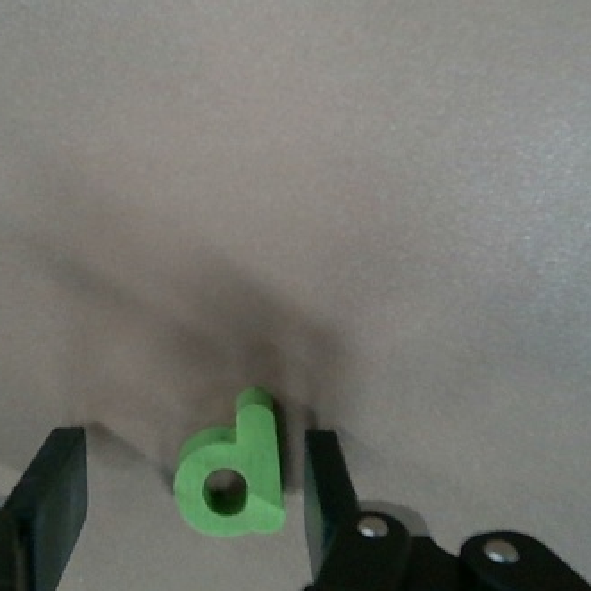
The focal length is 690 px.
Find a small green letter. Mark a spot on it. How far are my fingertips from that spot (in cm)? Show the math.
Where the fingertips would meet: pixel (192, 490), depth ≈ 16.4 cm
Small green letter: pixel (240, 506), depth ≈ 15.2 cm
Ahead = object depth − fingertip depth = 15.2 − 16.4 = -1.2 cm
Right of the fingertips ≈ 1.1 cm
Down from the fingertips ≈ -0.1 cm
Total distance = √(ahead² + right² + down²) = √((-1.2)² + 1.1² + (-0.1)²) = 1.6 cm
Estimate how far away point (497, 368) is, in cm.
15.0
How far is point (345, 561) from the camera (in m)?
0.104
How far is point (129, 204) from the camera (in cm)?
14.3
